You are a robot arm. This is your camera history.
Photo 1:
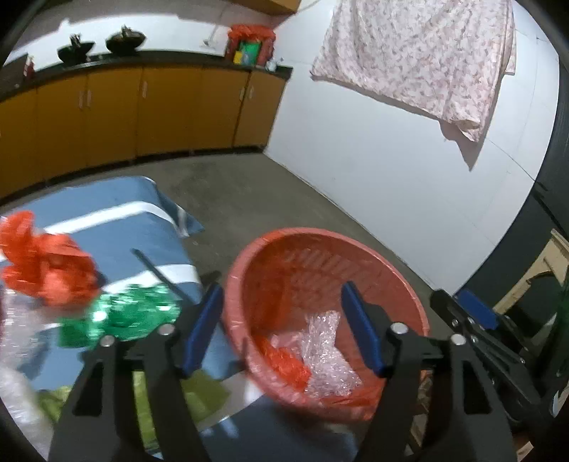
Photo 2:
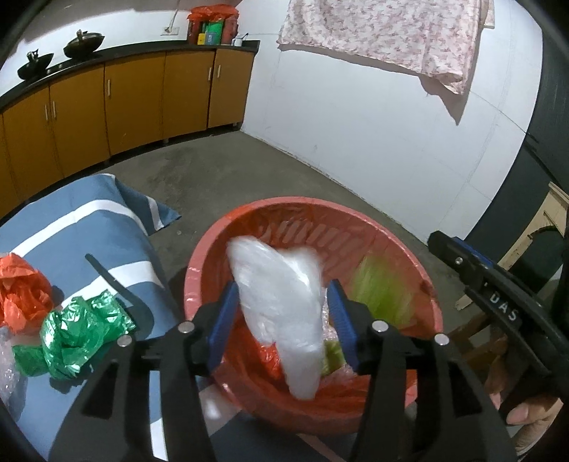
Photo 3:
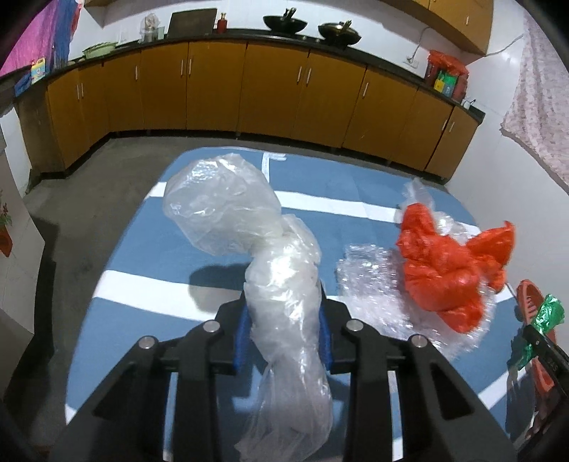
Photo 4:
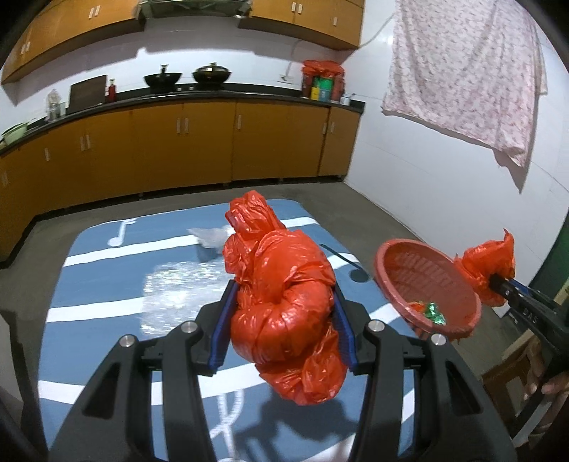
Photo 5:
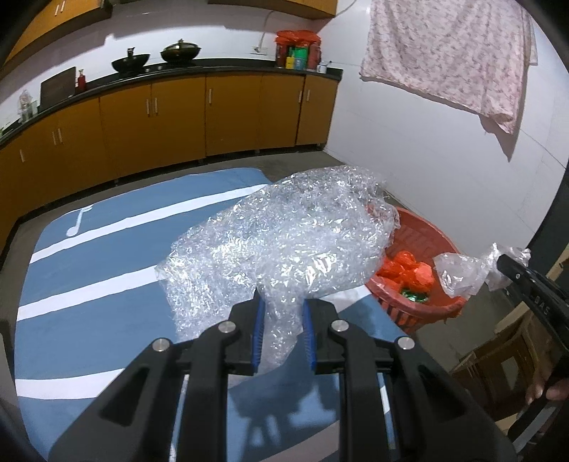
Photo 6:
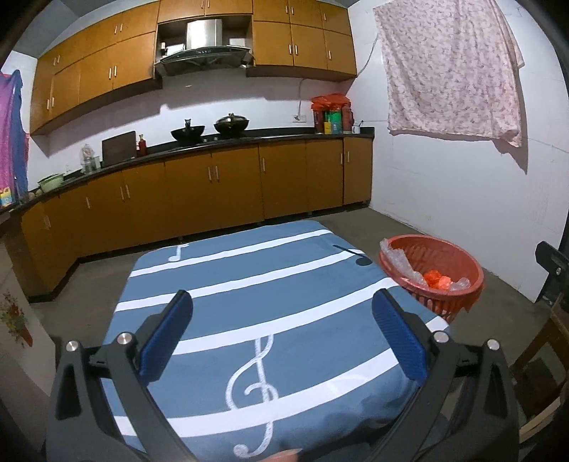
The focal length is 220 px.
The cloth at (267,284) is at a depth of 16.2 inches.
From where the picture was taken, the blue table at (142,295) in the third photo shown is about 5.6 inches away.
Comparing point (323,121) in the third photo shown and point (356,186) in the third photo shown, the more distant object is point (323,121) in the third photo shown.
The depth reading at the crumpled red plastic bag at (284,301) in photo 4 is 3.6 inches.
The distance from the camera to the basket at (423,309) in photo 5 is 9.6 inches.
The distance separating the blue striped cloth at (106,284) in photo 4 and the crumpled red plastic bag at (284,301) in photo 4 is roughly 13.0 inches.
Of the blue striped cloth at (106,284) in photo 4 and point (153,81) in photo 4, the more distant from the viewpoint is point (153,81) in photo 4.
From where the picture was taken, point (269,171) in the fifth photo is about 62.0 inches away.
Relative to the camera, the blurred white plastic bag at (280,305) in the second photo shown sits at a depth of 5.3 inches.
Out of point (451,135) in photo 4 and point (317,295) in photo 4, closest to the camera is point (317,295) in photo 4.
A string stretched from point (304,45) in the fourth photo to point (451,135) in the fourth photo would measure 65.2 inches.
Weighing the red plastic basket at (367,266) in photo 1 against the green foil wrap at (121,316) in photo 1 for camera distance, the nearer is the green foil wrap.
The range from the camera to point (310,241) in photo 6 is 21.9 inches.
